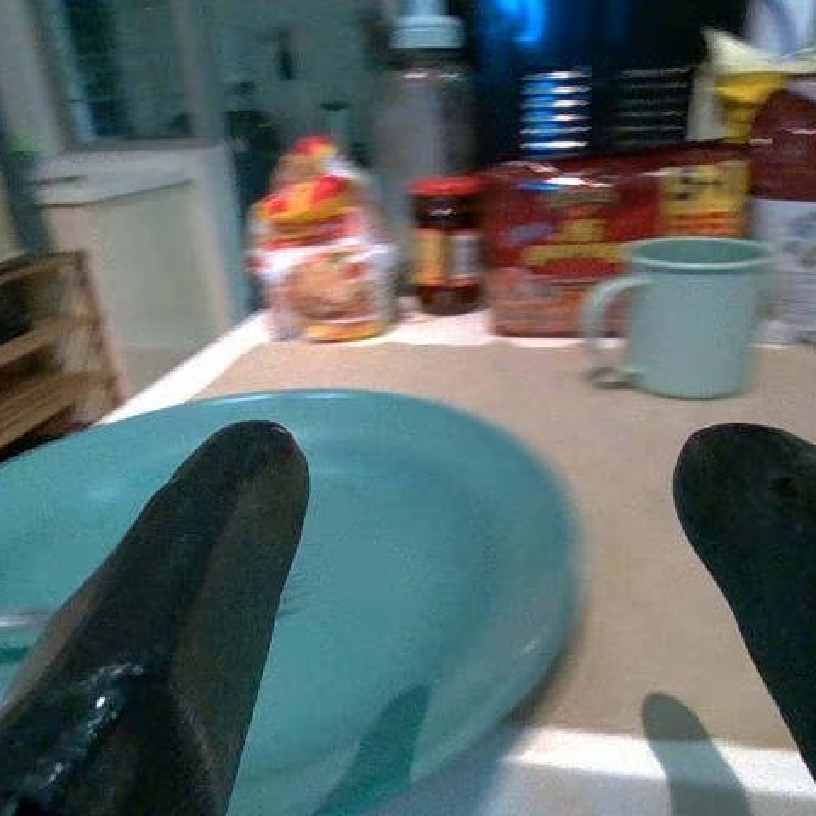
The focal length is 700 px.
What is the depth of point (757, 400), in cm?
39.3
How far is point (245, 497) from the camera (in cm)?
7.9
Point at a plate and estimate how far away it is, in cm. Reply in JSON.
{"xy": [408, 544], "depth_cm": 25.8}
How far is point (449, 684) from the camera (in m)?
0.19
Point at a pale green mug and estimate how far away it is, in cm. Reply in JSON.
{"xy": [689, 315], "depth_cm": 37.7}
